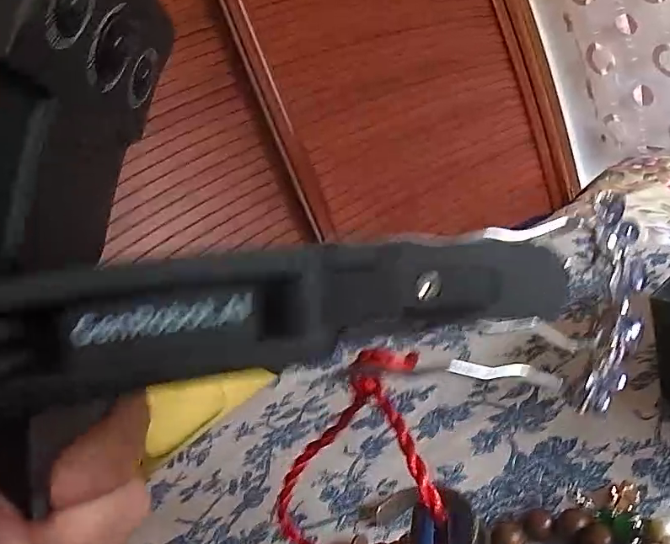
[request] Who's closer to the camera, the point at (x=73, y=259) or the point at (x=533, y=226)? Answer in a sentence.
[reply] Between the point at (x=73, y=259) and the point at (x=533, y=226), the one that comes first in depth is the point at (x=73, y=259).
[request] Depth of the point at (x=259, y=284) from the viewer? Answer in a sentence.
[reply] Relative to the camera, the point at (x=259, y=284) sits at a depth of 7.7 cm.
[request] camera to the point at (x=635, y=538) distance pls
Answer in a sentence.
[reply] The camera's distance to the point at (x=635, y=538) comes out to 14.0 cm.
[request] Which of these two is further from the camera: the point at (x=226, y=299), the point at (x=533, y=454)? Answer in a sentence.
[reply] Comparing the point at (x=533, y=454) and the point at (x=226, y=299), the more distant object is the point at (x=533, y=454).
